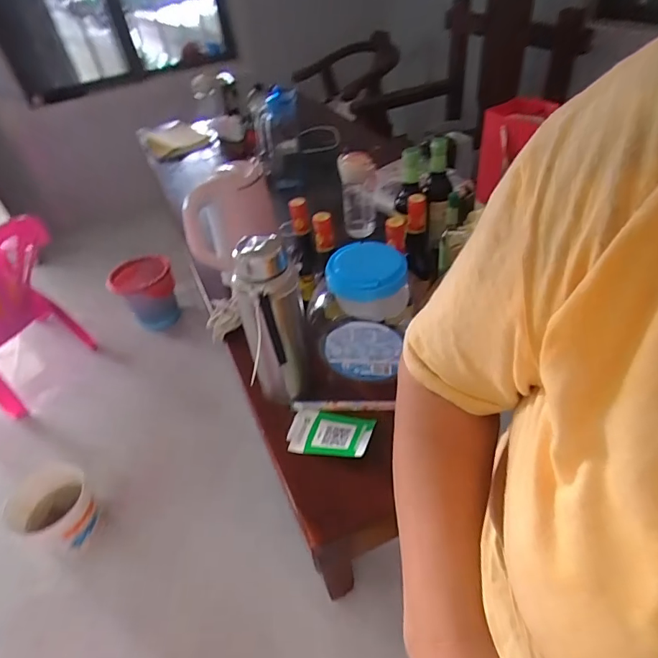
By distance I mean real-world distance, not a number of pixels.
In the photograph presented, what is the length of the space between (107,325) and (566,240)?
202.5 centimetres

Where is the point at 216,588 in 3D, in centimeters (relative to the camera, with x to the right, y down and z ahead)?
(-27.1, 62.5, 108.5)

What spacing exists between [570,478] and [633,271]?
0.300ft

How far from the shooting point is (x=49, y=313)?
6.230ft

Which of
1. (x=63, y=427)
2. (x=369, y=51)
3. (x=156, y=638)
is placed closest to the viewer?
(x=156, y=638)

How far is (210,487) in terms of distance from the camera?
1.197 metres

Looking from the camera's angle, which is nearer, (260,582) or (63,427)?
(260,582)

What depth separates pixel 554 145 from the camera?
0.201 m

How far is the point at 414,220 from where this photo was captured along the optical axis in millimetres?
789

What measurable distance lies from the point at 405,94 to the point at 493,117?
48.31 inches

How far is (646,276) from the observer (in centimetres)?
15.9

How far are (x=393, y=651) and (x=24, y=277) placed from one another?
1791 mm

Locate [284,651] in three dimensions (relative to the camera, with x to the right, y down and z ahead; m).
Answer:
(-0.104, 0.748, 1.046)

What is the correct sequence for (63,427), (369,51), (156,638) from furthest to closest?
(369,51)
(63,427)
(156,638)

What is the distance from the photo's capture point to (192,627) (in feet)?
3.446

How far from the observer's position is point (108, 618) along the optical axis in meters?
1.046

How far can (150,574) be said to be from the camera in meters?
1.084

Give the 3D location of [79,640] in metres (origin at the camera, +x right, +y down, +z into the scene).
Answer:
(-0.578, 0.721, 1.043)

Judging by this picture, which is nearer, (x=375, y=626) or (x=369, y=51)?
(x=375, y=626)

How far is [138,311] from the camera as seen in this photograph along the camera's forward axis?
191.6 cm

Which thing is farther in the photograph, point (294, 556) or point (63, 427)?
point (63, 427)

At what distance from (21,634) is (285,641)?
69.7 cm

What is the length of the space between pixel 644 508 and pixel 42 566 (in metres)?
1.613
